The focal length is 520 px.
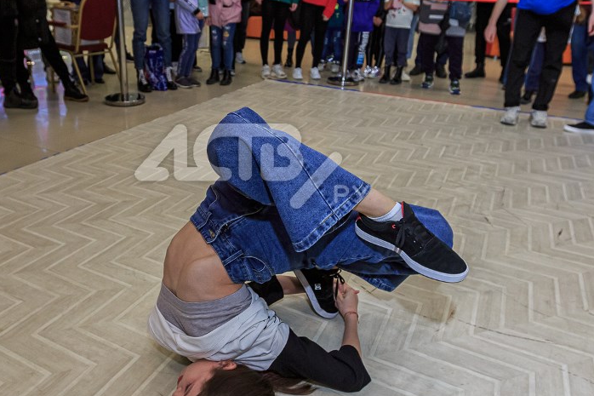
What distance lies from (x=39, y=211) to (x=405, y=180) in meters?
2.20

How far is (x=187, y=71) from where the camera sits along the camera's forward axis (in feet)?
19.2

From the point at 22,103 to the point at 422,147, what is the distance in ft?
11.8

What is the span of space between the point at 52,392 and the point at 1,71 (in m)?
3.86

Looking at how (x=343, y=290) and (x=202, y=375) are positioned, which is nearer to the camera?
(x=202, y=375)

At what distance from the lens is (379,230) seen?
5.46 feet

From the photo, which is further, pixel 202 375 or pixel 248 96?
pixel 248 96

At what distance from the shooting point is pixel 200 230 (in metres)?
1.53

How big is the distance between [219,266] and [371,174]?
2082 millimetres

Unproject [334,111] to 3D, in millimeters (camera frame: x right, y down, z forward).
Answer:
(347, -832, 4954)

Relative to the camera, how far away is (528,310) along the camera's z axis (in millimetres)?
2207

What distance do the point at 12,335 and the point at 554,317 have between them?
81.7 inches

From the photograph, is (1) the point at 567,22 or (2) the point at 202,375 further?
(1) the point at 567,22

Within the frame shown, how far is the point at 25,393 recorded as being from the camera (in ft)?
5.24

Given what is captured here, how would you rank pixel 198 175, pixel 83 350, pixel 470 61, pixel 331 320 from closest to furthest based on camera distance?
pixel 83 350
pixel 331 320
pixel 198 175
pixel 470 61

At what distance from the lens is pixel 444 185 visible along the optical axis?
336 cm

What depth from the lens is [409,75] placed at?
7077mm

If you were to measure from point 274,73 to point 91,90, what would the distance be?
2.33 meters

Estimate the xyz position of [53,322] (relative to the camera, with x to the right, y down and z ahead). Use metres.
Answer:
(-0.93, 0.47, 1.91)

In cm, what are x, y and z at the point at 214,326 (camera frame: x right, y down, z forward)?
(-25, 38, 155)

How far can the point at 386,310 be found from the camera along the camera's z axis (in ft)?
7.13

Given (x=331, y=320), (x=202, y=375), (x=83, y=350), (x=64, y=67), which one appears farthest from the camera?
(x=64, y=67)

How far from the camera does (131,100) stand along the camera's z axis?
4.94 metres
